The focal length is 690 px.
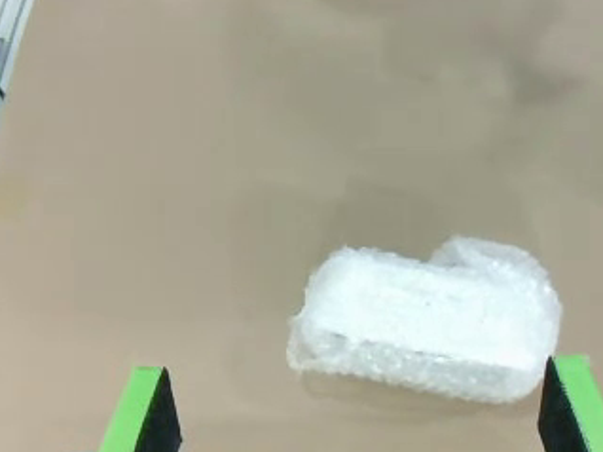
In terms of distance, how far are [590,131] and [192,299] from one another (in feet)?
1.08

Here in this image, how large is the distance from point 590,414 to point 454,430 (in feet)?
1.11

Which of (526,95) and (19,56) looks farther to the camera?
(19,56)

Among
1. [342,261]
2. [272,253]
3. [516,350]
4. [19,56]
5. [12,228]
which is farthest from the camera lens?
[19,56]

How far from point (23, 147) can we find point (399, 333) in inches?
14.40

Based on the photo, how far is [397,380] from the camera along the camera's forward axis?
0.39m

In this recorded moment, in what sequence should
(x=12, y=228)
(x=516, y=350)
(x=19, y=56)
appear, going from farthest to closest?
(x=19, y=56), (x=12, y=228), (x=516, y=350)

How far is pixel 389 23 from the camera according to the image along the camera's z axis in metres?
0.57

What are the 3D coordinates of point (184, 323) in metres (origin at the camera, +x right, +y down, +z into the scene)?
(-0.082, 0.069, 0.478)

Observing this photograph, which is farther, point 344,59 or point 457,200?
point 344,59

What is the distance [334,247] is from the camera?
1.609ft

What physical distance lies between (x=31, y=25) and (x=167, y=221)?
27.1 cm

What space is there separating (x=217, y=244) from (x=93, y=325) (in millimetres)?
109

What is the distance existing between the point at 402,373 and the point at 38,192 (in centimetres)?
33.1

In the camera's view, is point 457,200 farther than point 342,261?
Yes

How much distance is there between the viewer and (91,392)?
18.30 inches

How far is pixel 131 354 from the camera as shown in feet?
1.55

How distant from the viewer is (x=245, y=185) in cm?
51.9

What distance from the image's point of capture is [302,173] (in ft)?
1.70

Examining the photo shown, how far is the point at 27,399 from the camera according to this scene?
0.47 m

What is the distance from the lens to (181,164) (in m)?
0.53

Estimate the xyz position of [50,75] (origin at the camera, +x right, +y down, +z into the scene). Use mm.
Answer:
(-229, -133, 589)

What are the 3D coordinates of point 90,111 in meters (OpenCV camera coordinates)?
(-0.181, -0.096, 0.565)
